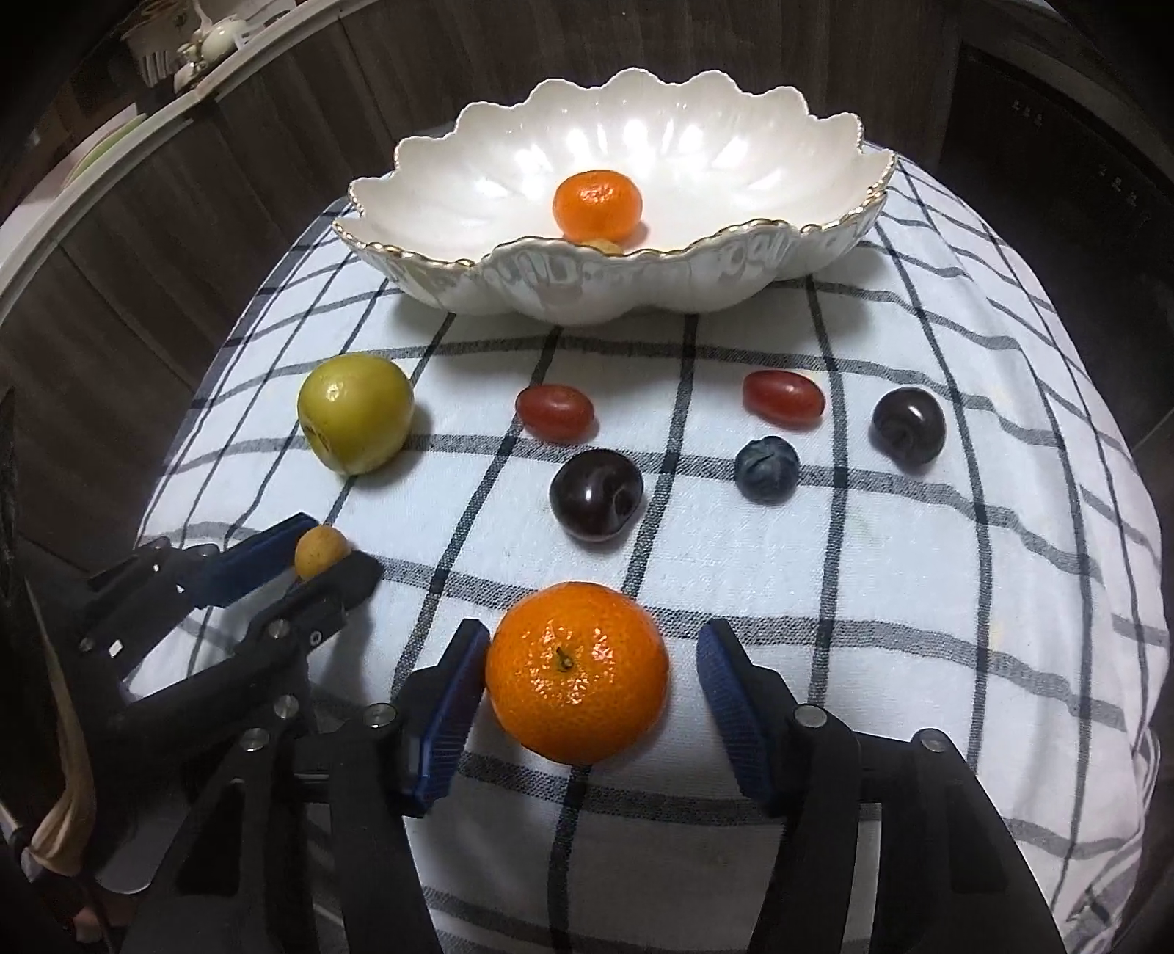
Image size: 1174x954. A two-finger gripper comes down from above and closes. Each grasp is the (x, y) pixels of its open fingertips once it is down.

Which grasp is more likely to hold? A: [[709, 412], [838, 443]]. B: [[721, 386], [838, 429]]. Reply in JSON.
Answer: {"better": "B", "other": "slips"}

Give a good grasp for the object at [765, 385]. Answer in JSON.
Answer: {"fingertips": [[719, 385], [841, 426]]}

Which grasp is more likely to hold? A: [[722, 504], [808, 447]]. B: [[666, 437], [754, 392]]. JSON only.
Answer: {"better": "A", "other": "misses"}

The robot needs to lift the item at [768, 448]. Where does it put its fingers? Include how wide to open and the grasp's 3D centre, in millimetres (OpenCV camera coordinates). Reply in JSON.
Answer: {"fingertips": [[702, 453], [825, 498]], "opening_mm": 44, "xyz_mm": [55, -10, 139]}

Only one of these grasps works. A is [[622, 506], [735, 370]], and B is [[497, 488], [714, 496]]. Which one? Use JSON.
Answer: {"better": "B", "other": "finger_hits_object"}

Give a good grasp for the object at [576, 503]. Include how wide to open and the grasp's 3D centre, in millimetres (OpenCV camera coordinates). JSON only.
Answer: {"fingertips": [[525, 534], [678, 482]], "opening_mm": 51, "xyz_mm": [3, 0, 141]}

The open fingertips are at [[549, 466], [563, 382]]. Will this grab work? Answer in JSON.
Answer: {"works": true}

